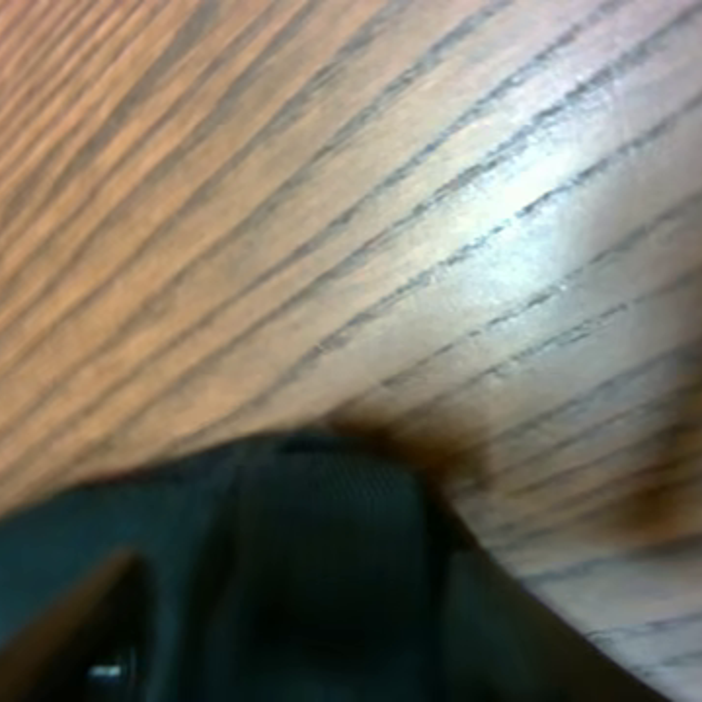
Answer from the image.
The distance separating the black cloth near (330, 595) from the fingertips is 0.2 inches.
